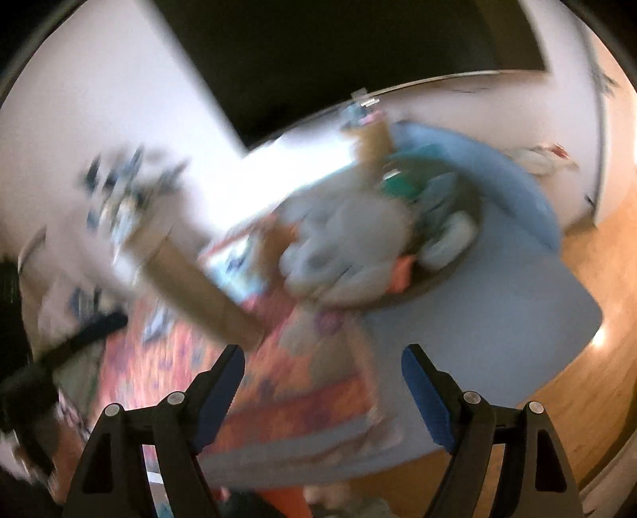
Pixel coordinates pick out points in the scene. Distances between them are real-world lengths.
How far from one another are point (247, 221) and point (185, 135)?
278 millimetres

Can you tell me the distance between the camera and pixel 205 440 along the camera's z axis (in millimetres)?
60

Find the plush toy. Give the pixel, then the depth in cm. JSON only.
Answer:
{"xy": [342, 247], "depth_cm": 22.8}

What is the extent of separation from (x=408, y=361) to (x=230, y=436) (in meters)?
0.235

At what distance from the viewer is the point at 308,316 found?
0.295 m

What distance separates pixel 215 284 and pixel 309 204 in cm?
13.3

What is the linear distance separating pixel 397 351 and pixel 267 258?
188 millimetres

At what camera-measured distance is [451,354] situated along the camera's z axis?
196 mm

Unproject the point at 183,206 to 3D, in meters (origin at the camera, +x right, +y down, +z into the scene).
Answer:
(-0.363, -0.200, 0.553)

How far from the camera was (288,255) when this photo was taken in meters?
0.258

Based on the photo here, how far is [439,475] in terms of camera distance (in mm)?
131

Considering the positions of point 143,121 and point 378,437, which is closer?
point 378,437

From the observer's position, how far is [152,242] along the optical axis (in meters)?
0.185

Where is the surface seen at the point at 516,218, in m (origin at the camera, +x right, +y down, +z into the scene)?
(0.263, -0.087, 0.246)

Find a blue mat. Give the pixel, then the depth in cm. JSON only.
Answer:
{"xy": [518, 319], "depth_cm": 18.2}

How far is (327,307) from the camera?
0.216m

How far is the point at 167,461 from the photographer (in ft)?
0.134

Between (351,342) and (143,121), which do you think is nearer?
(351,342)

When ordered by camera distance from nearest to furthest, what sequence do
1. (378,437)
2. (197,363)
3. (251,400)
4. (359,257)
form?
(378,437) → (359,257) → (251,400) → (197,363)
